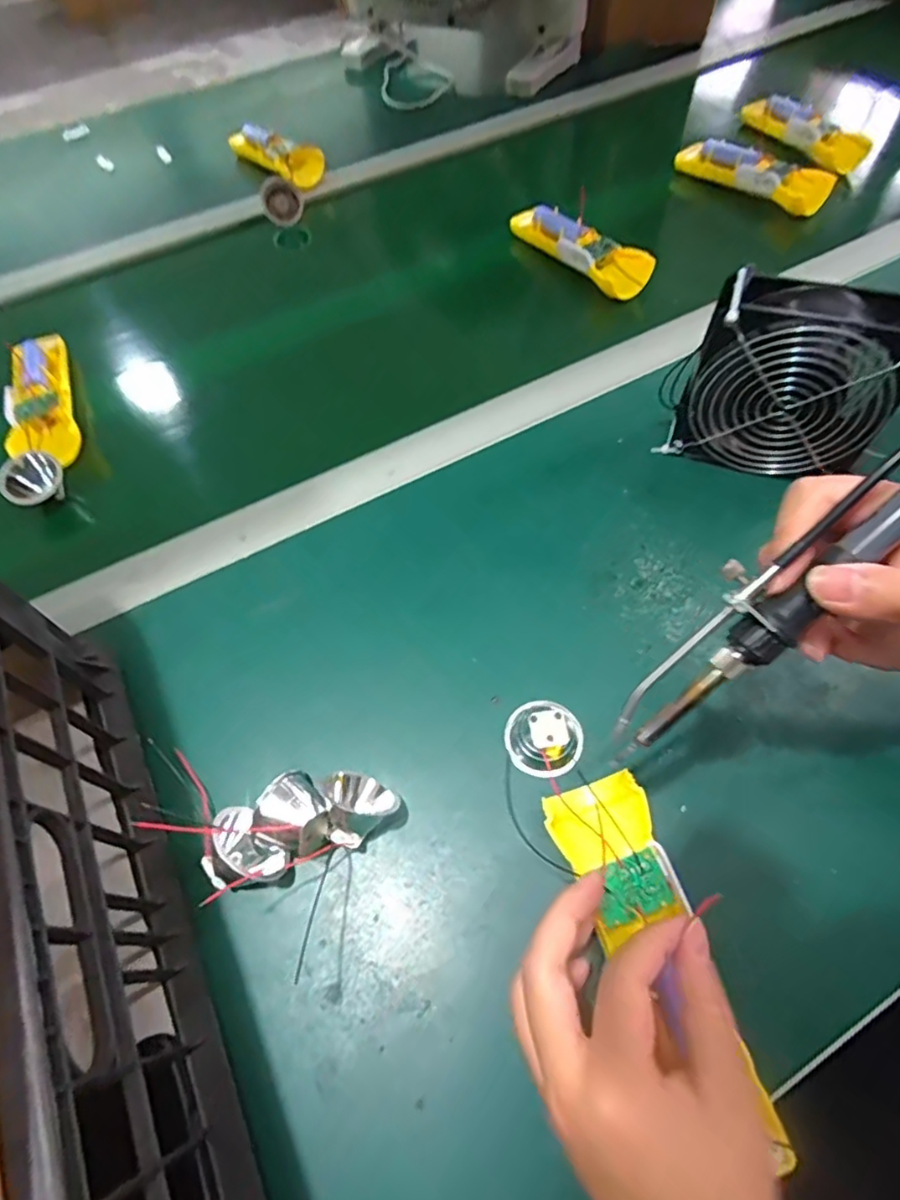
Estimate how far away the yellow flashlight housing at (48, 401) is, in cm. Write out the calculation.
Edges: (59, 334), (62, 467)
Real span ≈ 11.2 cm
Apparent span = √((62 − 59)² + (467 − 334)²) = 133 px
Focal length ≈ 590 px
Depth = focal length × real span ÷ apparent span = 590 × 11.2 ÷ 133 = 49.7 cm
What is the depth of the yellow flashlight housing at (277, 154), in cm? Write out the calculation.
Edges: (233, 133), (323, 180)
Real span ≈ 12.1 cm
Apparent span = √((323 − 233)² + (180 − 133)²) = 102 px
Depth = focal length × real span ÷ apparent span = 590 × 12.1 ÷ 102 = 70.0 cm
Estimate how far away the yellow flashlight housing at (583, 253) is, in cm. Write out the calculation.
Edges: (510, 217), (648, 283)
Real span ≈ 15.0 cm
Apparent span = √((648 − 510)² + (283 − 217)²) = 153 px
Depth = focal length × real span ÷ apparent span = 590 × 15.0 ÷ 153 = 57.8 cm
